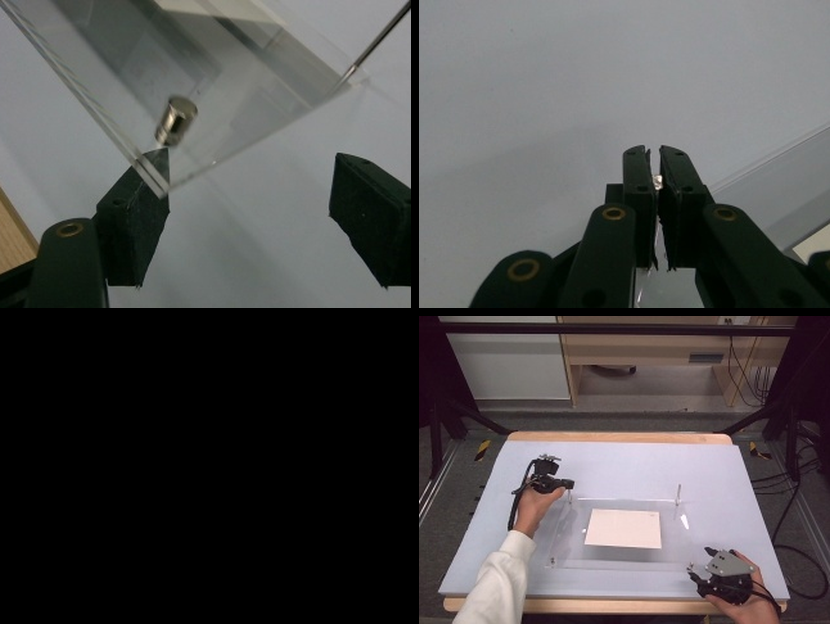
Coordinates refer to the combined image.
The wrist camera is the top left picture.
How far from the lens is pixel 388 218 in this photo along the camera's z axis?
0.07m

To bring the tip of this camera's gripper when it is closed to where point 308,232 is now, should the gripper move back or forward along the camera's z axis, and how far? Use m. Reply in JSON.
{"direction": "forward", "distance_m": 0.034}

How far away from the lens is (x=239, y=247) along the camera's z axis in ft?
0.44

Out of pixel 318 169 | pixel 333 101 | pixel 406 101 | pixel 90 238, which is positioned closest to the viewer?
pixel 90 238

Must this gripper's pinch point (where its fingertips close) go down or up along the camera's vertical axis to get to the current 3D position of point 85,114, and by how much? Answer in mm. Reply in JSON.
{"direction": "up", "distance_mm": 30}

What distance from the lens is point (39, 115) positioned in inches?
6.12

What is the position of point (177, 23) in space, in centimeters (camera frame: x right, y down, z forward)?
(-2.1, -10.2, 22.0)

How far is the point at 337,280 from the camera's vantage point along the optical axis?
0.14m

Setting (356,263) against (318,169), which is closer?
(356,263)

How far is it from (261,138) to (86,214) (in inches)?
4.17

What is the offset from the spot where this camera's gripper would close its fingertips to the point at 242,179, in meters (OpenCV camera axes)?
(0.003, 0.006, 0.044)

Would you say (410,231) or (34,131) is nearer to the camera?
(410,231)

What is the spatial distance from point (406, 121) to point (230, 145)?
15.7 cm

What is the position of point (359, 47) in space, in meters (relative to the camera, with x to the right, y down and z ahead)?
(0.150, -0.104, 0.258)

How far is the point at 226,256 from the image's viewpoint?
0.431ft

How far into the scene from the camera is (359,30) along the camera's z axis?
27.7 centimetres

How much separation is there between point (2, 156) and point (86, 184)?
0.140 feet

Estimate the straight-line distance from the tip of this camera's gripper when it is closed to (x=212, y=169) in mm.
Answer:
46

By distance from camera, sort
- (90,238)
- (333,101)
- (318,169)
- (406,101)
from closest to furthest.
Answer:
(90,238)
(318,169)
(333,101)
(406,101)

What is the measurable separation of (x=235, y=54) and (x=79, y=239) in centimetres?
18.7

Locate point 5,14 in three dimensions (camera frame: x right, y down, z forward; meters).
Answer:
(-0.130, -0.091, 0.191)

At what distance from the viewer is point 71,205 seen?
0.438ft

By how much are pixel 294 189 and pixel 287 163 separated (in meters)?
0.02

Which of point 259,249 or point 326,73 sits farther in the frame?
point 326,73

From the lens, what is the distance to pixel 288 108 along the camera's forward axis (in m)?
0.19

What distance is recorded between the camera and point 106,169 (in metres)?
0.14

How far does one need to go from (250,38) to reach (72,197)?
181 millimetres
